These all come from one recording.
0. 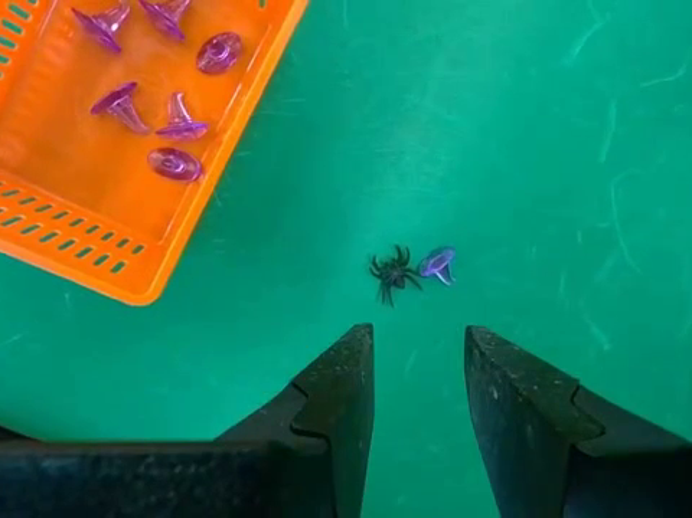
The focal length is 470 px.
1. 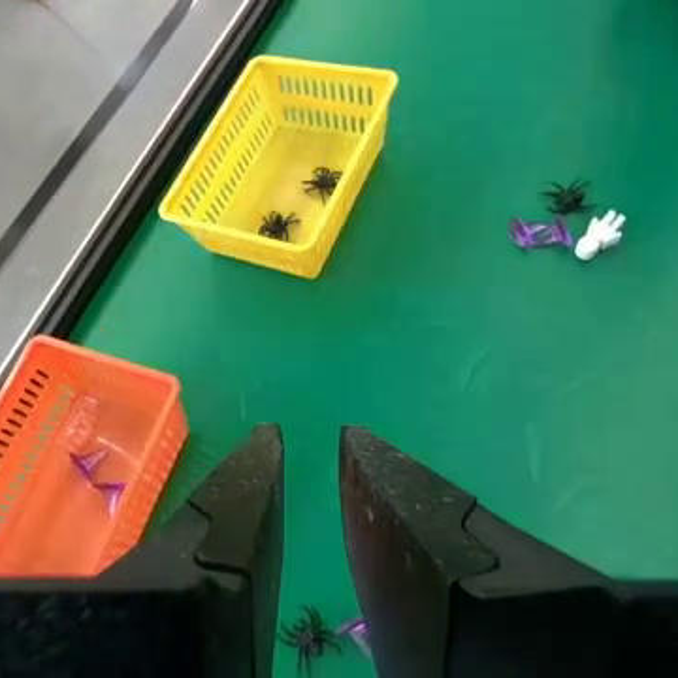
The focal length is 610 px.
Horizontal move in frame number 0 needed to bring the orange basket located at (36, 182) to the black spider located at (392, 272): right.
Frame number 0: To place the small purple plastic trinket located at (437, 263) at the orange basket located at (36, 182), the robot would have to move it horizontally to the left in the image.
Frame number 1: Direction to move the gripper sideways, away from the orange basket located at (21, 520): right.
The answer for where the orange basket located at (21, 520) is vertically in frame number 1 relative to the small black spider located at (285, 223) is down.
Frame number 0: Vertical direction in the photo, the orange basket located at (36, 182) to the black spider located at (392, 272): down.
